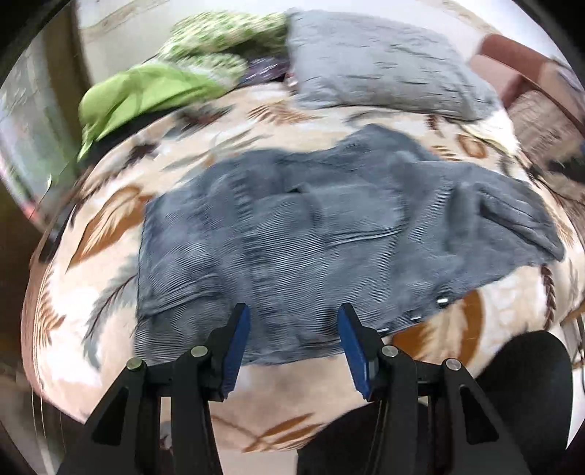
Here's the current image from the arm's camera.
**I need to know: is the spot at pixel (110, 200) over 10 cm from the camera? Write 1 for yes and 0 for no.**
1

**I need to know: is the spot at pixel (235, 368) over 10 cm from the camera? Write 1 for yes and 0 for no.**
0

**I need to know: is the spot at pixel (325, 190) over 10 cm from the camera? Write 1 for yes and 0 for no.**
1

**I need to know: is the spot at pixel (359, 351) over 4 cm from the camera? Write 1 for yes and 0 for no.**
1

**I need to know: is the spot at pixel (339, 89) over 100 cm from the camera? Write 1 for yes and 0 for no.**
0

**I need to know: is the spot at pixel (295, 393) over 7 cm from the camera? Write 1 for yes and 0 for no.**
1

